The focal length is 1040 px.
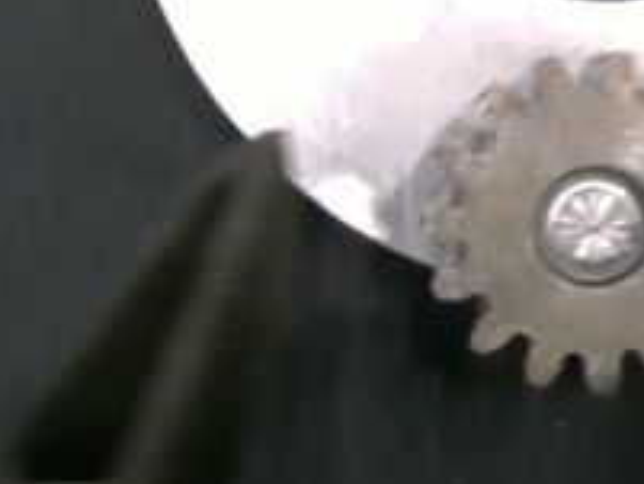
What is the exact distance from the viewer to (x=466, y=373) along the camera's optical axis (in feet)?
0.530

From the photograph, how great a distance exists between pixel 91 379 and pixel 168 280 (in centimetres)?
1.5

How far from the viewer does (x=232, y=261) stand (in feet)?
0.353

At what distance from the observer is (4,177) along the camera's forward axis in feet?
0.552

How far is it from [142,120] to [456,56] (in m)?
0.049

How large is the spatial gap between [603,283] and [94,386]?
5.8 centimetres

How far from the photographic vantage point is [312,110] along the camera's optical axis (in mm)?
151

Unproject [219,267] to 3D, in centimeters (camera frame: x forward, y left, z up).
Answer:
(10.6, 1.0, -0.2)

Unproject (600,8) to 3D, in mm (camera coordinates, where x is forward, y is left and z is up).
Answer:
(143, -40, 33)

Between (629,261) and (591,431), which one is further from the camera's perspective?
(591,431)

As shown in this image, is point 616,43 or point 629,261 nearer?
point 629,261

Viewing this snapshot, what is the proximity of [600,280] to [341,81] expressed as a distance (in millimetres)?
51

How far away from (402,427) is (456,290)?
49mm

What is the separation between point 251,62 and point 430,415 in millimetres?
60

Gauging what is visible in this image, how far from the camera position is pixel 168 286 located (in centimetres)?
10.3

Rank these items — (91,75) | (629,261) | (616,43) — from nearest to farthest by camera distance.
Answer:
1. (629,261)
2. (616,43)
3. (91,75)

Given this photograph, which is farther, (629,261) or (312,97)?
(312,97)

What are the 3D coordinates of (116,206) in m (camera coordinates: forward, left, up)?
(0.166, 0.030, 0.006)

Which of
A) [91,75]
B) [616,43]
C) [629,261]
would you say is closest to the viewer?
[629,261]

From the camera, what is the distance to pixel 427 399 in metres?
0.163

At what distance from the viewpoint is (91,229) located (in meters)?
0.167

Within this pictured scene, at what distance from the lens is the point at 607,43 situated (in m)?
0.143

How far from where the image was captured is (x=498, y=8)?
5.71 inches
